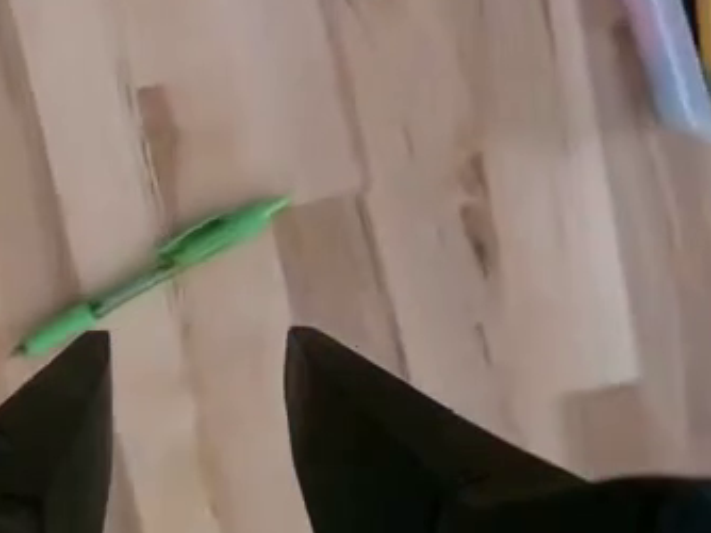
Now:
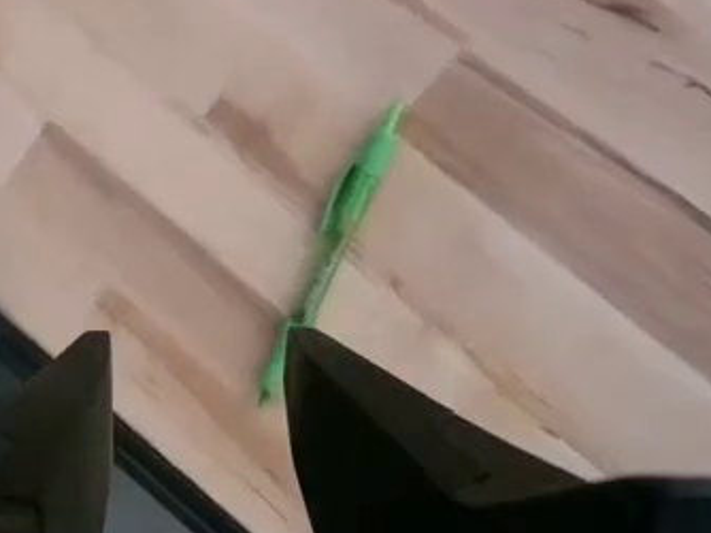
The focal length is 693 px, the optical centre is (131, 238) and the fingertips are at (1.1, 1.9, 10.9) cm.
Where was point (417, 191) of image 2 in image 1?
[252, 271]
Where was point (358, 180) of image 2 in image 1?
[218, 232]
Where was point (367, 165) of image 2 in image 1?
[232, 225]
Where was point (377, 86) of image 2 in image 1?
[283, 171]
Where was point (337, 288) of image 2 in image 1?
[139, 303]
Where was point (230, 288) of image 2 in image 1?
[55, 247]
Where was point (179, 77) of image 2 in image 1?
[141, 44]
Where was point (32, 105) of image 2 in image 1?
out of view
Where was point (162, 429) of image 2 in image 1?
out of view
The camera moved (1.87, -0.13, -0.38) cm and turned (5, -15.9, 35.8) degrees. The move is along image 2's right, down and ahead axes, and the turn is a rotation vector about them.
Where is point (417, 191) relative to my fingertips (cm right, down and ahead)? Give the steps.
Match in image 1: (252, 271)
Lens distortion: small
Corrected for the turn = (252, 271) rotated by (-5, 15.9, -35.8) degrees = (469, 187)
Disparity in x = 469 - 417 = 52 px
Pixels from centre = 469 - 131 = 338 px
Depth = (focal length · move right - pixels from centre · move ahead) / disparity = (693 · 1.87 - 338 · (-0.38)) / 52 = (1295.91 - (-128.44)) / 52 = 1424.35 / 52 = 27.4 cm
Right of the camera = (x - centre x) · depth / focal length = (417 - 131) · 27.4 / 693 = 11.3 cm
Down from the camera = (y - centre y) · depth / focal length = (191 - 238) · 27.4 / 693 = -1.9 cm
Offset = (right, down, depth) - fingertips = (11.3, -1.9, 27.4) - (1.1, 1.9, 10.9) = (10.2, -3.8, 16.5) cm
If I closed now, would that point be between the fingertips? no
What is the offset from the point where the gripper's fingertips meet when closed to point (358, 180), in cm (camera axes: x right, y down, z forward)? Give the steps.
Match in image 1: (218, 232)
Lens distortion: small
Corrected for the turn = (218, 232) rotated by (-5, 15.9, -35.8) degrees = (410, 176)
Disparity in x = 410 - 358 = 52 px
Pixels from centre = 410 - 131 = 279 px
Depth = (focal length · move right - pixels from centre · move ahead) / disparity = (693 · 1.87 - 279 · (-0.38)) / 52 = (1295.91 - (-106.02)) / 52 = 1401.93 / 52 = 27.0 cm
Right of the camera = (x - centre x) · depth / focal length = (358 - 131) · 27.0 / 693 = 8.8 cm
Down from the camera = (y - centre y) · depth / focal length = (180 - 238) · 27.0 / 693 = -2.3 cm
Offset = (right, down, depth) - fingertips = (8.8, -2.3, 27.0) - (1.1, 1.9, 10.9) = (7.7, -4.2, 16.1) cm
If I closed now, would that point be between the fingertips? no
